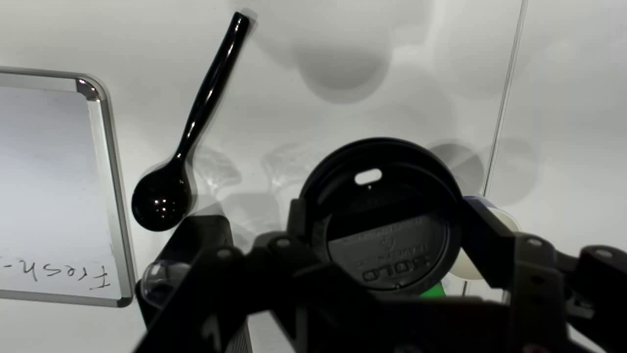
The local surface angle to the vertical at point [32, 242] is 89°.
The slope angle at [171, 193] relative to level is 17°.
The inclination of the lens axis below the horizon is 67°.
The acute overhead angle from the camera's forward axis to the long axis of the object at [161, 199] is 31°.
